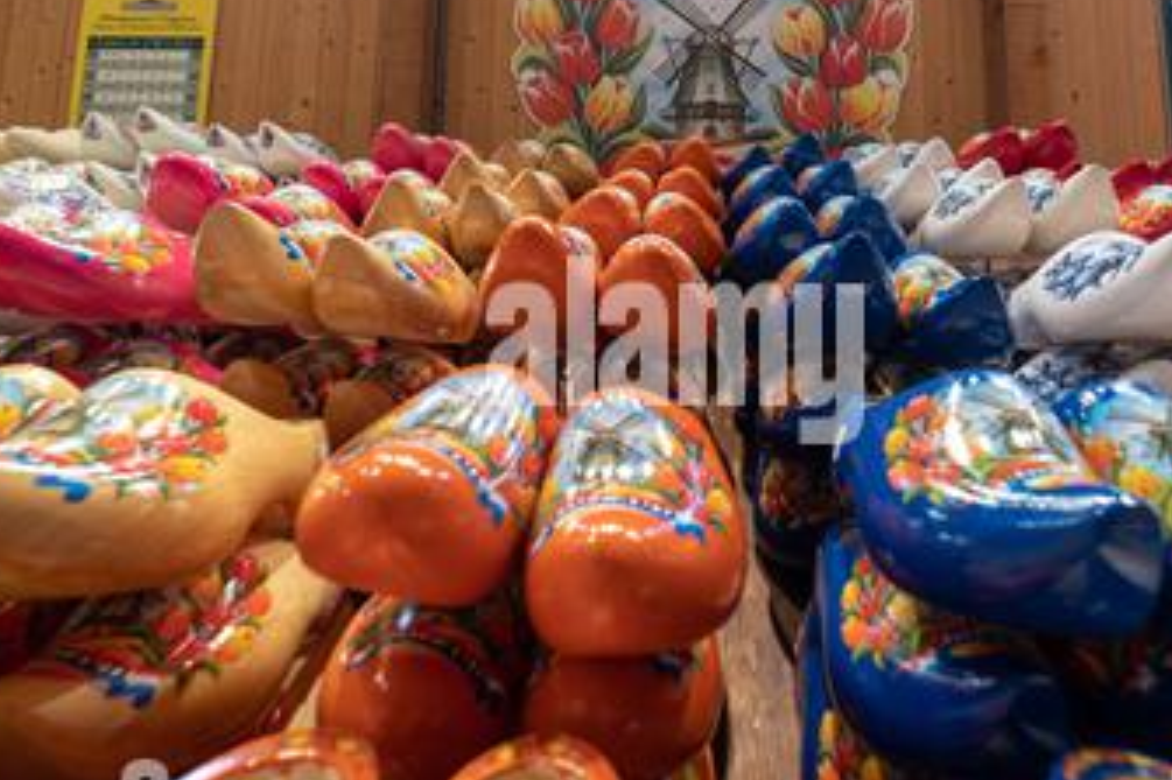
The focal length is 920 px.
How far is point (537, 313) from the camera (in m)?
0.70
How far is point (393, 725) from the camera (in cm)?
50.9
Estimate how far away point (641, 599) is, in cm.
47.3
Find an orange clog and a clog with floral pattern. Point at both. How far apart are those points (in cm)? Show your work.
Orange clog: at (634, 533), depth ≈ 47.9 cm
Clog with floral pattern: at (148, 680), depth ≈ 51.2 cm
Gap in the image plane ≈ 28.5 cm
Depth gap = 51.2 - 47.9 = 3.3 cm
Distance = √(gap in the image plane² + depth gap²) = √(28.5² + 3.3²) = 28.7 cm
